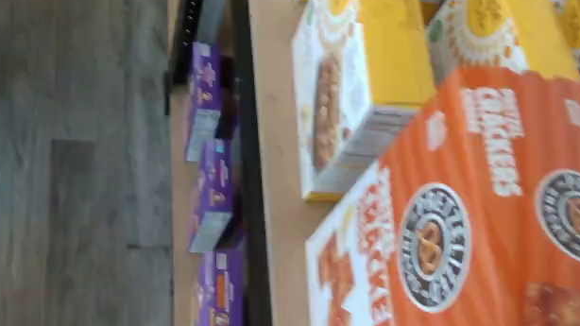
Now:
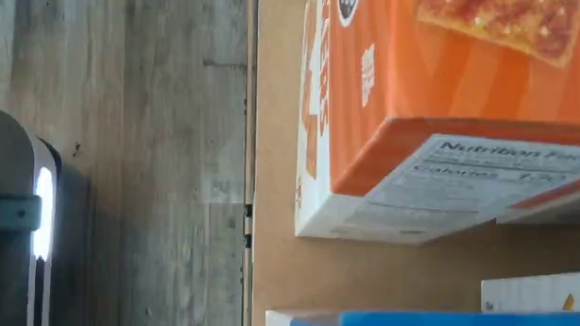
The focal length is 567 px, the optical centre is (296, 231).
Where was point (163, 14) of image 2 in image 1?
[87, 204]
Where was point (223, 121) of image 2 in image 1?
[147, 301]
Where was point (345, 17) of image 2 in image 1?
[423, 304]
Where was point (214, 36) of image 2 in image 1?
[138, 222]
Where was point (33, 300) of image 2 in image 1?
out of view
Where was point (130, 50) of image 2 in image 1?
[53, 238]
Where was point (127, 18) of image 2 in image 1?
[50, 208]
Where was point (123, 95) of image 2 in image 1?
[45, 282]
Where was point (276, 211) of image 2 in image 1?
out of view
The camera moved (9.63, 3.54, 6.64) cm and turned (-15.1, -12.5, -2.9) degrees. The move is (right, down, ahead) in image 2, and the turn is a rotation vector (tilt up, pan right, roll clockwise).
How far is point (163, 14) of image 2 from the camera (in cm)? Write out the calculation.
In image 1: (87, 204)
Lens distortion: small
With the camera's turn undone = (87, 204) rotated by (15.1, 12.5, 2.9) degrees = (218, 46)
Parallax in x = 218 - 163 = 55 px
Pixels from centre = 218 - 296 = -78 px
Depth = (focal length * move right - pixels from centre * move ahead) / parallax = (567 * 9.63 - (-78) * 6.64) / 55 = (5460.21 - (-517.92)) / 55 = 5978.13 / 55 = 108.7 cm
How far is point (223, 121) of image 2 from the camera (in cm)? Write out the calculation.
In image 1: (147, 301)
Lens distortion: small
With the camera's turn undone = (147, 301) rotated by (15.1, 12.5, 2.9) degrees = (275, 146)
Parallax in x = 275 - 223 = 52 px
Pixels from centre = 275 - 296 = -21 px
Depth = (focal length * move right - pixels from centre * move ahead) / parallax = (567 * 9.63 - (-21) * 6.64) / 52 = (5460.21 - (-139.44)) / 52 = 5599.65 / 52 = 107.7 cm
